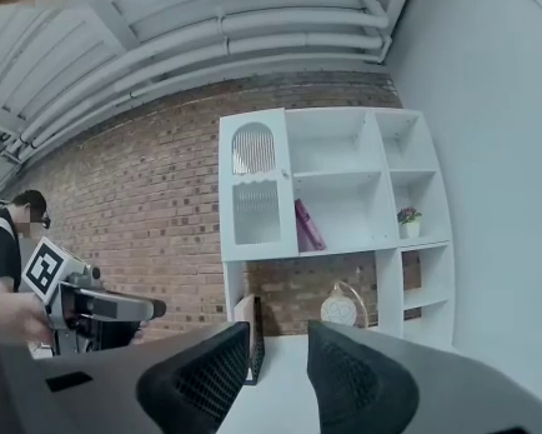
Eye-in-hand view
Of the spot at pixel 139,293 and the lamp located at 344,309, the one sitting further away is the spot at pixel 139,293.
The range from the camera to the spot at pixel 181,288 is 104.0 centimeters.
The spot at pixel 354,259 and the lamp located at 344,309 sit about 45.0 centimeters from each other.
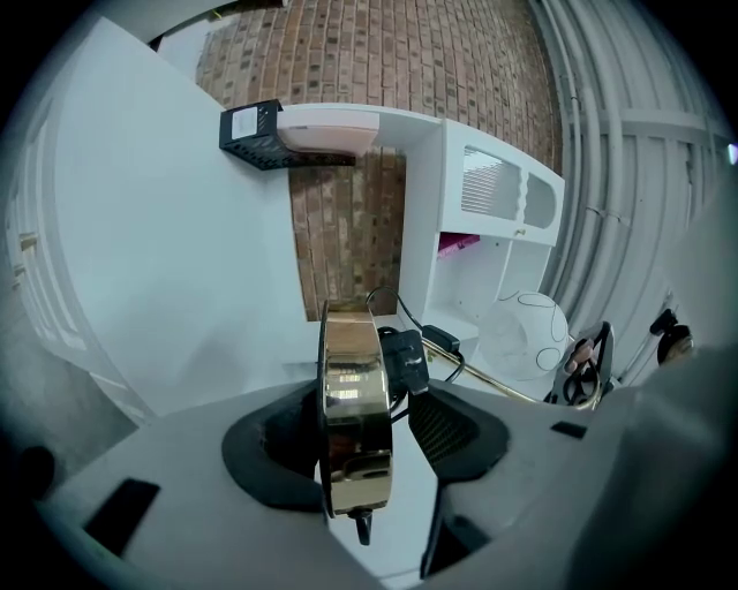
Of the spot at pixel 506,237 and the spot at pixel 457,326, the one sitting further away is the spot at pixel 457,326.
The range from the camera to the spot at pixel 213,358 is 25.5 centimeters.
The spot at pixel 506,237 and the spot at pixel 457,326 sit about 40.0 centimeters from each other.
